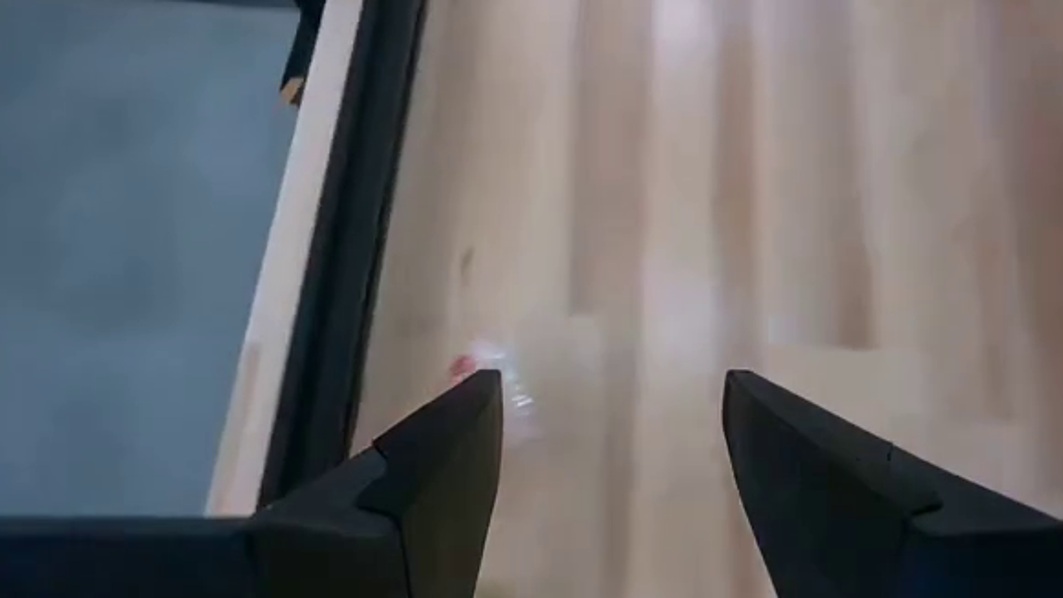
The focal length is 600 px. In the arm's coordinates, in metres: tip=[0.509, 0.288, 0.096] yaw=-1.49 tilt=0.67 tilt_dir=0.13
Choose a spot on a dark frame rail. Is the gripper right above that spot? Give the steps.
Dark frame rail: at (344, 238)
Spot straight below the gripper: (607, 444)
Gap right in the picture ~ -0.094 m
Gap up in the picture ~ 0.071 m
Picture right, in the arm's axes = (cos(yaw), sin(yaw)) = (cos(-1.49), sin(-1.49)) = (0.081, -0.997)
Picture up, in the arm's axes = (-sin(yaw), cos(yaw)) = (0.997, 0.081)
Move = gap right * picture right + gap up * picture up = -0.094 * (0.081, -0.997) + 0.071 * (0.997, 0.081) = (0.063, 0.099) m
New position = tip + move = (0.509, 0.288) + (0.063, 0.099) = (0.572, 0.387) m
Distance to move = sqrt(0.063**2 + 0.099**2) = 0.117 m
Lined up (within 0.02 m)? 0.117 >= 0.02, so no
